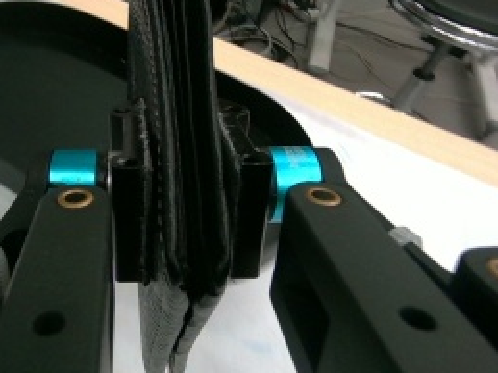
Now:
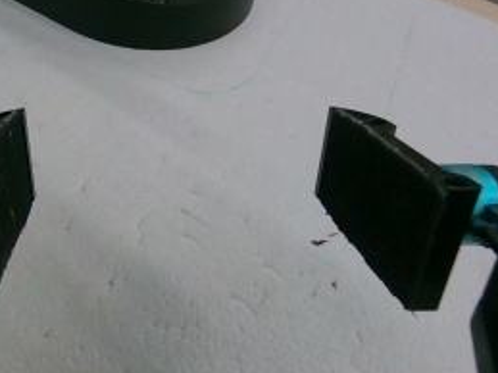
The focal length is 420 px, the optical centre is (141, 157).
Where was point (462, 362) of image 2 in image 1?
out of view
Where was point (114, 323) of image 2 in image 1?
out of view
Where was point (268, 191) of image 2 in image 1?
out of view
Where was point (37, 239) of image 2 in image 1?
out of view
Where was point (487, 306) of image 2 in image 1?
on the gripper
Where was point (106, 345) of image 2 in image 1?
out of view
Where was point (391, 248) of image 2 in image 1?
on the gripper
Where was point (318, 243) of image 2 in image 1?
out of view
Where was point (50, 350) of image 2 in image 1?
out of view
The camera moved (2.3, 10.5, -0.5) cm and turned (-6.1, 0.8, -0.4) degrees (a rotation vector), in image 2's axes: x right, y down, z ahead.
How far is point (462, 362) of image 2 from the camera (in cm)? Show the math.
In image 1: out of view, so can't triangulate
Depth ≈ 15.0 cm
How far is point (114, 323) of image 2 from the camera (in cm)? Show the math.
In image 1: out of view, so can't triangulate
Depth ≈ 14.5 cm
